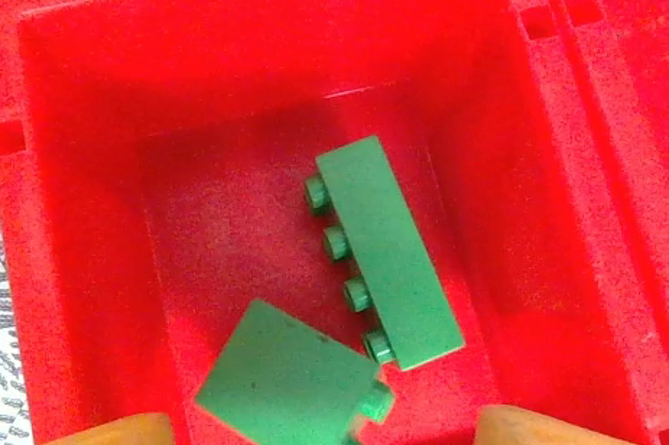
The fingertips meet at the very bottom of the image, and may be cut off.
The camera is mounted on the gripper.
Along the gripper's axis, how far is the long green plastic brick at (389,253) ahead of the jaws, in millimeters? 67 mm or so.
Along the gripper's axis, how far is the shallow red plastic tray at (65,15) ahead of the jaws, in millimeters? 55 mm or so.
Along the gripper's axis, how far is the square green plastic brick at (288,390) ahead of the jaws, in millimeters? 44 mm or so.
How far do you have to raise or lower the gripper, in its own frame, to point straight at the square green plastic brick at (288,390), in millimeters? The gripper should go 29 mm down.
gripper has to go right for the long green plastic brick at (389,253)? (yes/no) yes
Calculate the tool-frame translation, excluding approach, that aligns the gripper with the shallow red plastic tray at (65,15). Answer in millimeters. Shift 54 mm left and 62 mm up.
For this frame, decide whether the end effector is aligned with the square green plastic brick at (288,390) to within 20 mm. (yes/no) no
